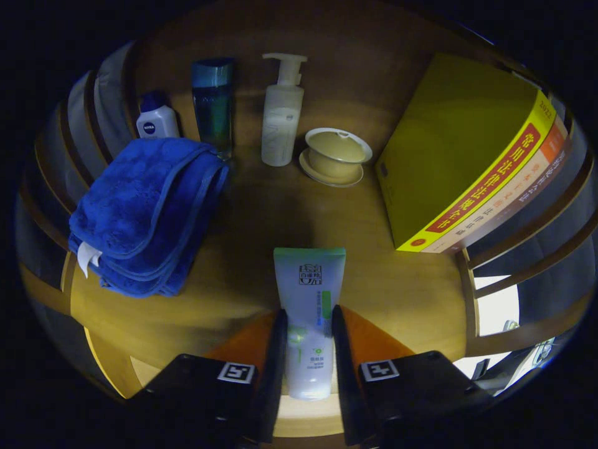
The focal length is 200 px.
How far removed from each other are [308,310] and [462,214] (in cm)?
21.8

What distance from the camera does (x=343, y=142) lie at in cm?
28.4

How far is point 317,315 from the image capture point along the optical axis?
0.377ft

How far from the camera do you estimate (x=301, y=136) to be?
0.321 meters

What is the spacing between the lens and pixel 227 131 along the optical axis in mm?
261

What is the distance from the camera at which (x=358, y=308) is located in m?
0.227

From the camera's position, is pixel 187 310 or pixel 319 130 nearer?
pixel 187 310

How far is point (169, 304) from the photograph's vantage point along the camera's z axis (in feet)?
0.630

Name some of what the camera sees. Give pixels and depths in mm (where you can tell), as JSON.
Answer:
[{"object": "tall teal container", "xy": [213, 106]}, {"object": "saucer", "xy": [331, 180], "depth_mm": 311}, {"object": "small blue-capped bottle", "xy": [157, 118]}, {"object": "folded blue towel", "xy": [146, 212]}, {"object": "white pump bottle", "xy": [282, 115]}]

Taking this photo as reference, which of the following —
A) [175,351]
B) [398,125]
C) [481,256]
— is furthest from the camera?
[398,125]

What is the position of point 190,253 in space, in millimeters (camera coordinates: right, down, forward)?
(-128, 38, 215)

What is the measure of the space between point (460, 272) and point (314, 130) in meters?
0.367

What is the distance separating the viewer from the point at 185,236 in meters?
0.176

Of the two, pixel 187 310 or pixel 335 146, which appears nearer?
pixel 187 310

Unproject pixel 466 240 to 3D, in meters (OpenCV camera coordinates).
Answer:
(0.256, 0.025, 0.235)

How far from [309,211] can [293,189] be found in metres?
0.053

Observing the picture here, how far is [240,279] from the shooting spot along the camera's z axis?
0.230m

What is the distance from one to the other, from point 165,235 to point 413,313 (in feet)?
1.042
